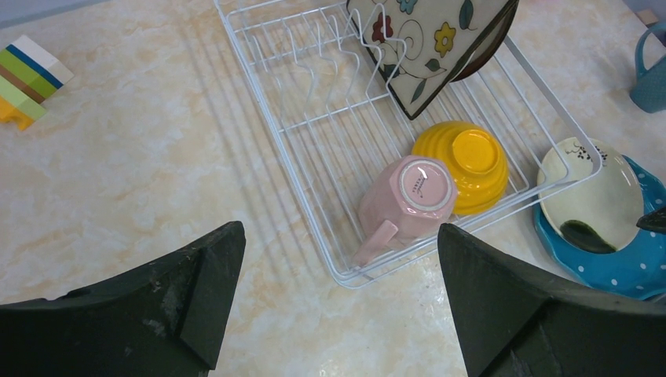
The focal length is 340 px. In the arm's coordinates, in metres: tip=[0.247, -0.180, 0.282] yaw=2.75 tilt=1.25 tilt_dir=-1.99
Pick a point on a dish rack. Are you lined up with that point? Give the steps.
Dish rack: pixel (343, 131)
Spot straight below the gripper: (320, 288)
Error right in the image: about 0.027 m
Error up in the image: about 0.206 m
Image right, in the arm's axes = (cos(yaw), sin(yaw)) = (cos(2.75), sin(2.75)) = (-0.924, 0.382)
Image up, in the arm's axes = (-sin(yaw), cos(yaw)) = (-0.382, -0.924)
Move = error right * image right + error up * image up = 0.027 * (-0.924, 0.382) + 0.206 * (-0.382, -0.924) = (-0.104, -0.180) m
New position = tip + move = (0.247, -0.180) + (-0.104, -0.180) = (0.143, -0.360) m
Distance to move = sqrt((-0.104)^2 + (-0.180)^2) = 0.208 m
Lined up (within 0.02 m)? 0.208 >= 0.02, so no
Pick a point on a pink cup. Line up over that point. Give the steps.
Pink cup: pixel (408, 200)
Spot straight below the gripper: (320, 288)
Error right in the image: about 0.070 m
Error up in the image: about 0.061 m
Image right, in the arm's axes = (cos(yaw), sin(yaw)) = (cos(2.75), sin(2.75)) = (-0.924, 0.382)
Image up, in the arm's axes = (-sin(yaw), cos(yaw)) = (-0.382, -0.924)
Move = error right * image right + error up * image up = 0.070 * (-0.924, 0.382) + 0.061 * (-0.382, -0.924) = (-0.088, -0.030) m
New position = tip + move = (0.247, -0.180) + (-0.088, -0.030) = (0.159, -0.210) m
Distance to move = sqrt((-0.088)^2 + (-0.030)^2) = 0.093 m
Lined up before moving (within 0.02 m)? 0.093 >= 0.02, so no
